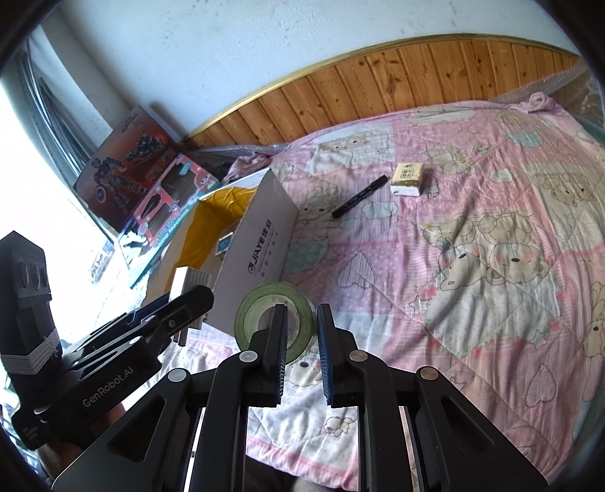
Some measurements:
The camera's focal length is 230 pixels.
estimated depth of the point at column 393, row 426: 0.04 metres
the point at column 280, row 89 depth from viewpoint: 0.59 metres
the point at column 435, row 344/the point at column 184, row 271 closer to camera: The point at column 184, row 271
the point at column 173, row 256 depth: 0.45 metres
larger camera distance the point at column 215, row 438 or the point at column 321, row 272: The point at column 321, row 272
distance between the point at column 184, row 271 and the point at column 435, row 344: 0.27 metres
